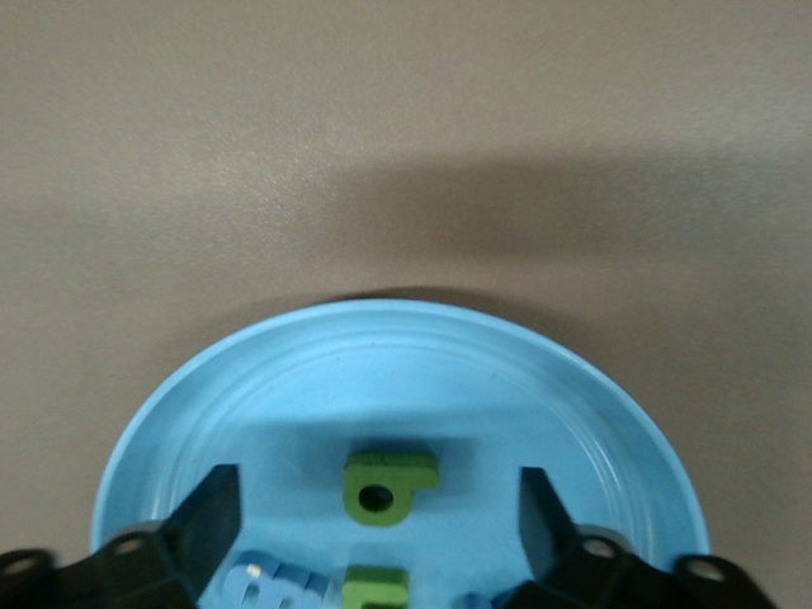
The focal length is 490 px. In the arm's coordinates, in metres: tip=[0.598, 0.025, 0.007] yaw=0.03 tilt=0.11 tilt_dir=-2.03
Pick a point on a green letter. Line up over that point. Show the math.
Green letter: at (391, 482)
Spot straight below the gripper: (379, 494)
Offset right in the image ≈ 0.004 m
Offset up in the image ≈ 0.004 m
Image right, in the arm's axes = (cos(yaw), sin(yaw)) = (cos(0.03), sin(0.03)) = (1.000, 0.030)
Image up, in the arm's axes = (-sin(yaw), cos(yaw)) = (-0.030, 1.000)
Move = offset right × image right + offset up × image up = 0.004 × (1.000, 0.030) + 0.004 × (-0.030, 1.000) = (0.004, 0.004) m
Target = tip + move = (0.598, 0.025) + (0.004, 0.004) = (0.602, 0.029) m
Distance to move = √(0.004² + 0.004²) = 0.006 m
Lined up to begin with (within 0.02 m)? 0.006 < 0.02, so yes
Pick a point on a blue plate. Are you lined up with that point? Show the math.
Blue plate: at (382, 373)
Spot straight below the gripper: (379, 494)
Offset right in the image ≈ 0.001 m
Offset up in the image ≈ 0.040 m
Image right, in the arm's axes = (cos(yaw), sin(yaw)) = (cos(0.03), sin(0.03)) = (1.000, 0.030)
Image up, in the arm's axes = (-sin(yaw), cos(yaw)) = (-0.030, 1.000)
Move = offset right × image right + offset up × image up = 0.001 × (1.000, 0.030) + 0.040 × (-0.030, 1.000) = (0.000, 0.040) m
Target = tip + move = (0.598, 0.025) + (0.000, 0.040) = (0.598, 0.065) m
Distance to move = √(0.000² + 0.040²) = 0.040 m
Lined up (within 0.02 m)? 0.040 ≥ 0.02, so no
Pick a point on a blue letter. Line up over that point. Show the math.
Blue letter: at (273, 585)
Spot straight below the gripper: (379, 494)
Offset right in the image ≈ -0.041 m
Offset up in the image ≈ -0.040 m
Image right, in the arm's axes = (cos(yaw), sin(yaw)) = (cos(0.03), sin(0.03)) = (1.000, 0.030)
Image up, in the arm's axes = (-sin(yaw), cos(yaw)) = (-0.030, 1.000)
Move = offset right × image right + offset up × image up = -0.041 × (1.000, 0.030) + (-0.040) × (-0.030, 1.000) = (-0.040, -0.041) m
Target = tip + move = (0.598, 0.025) + (-0.040, -0.041) = (0.558, -0.016) m
Distance to move = √((-0.040)² + (-0.041)²) = 0.057 m
Lined up to begin with (within 0.02 m)? 0.057 ≥ 0.02, so no
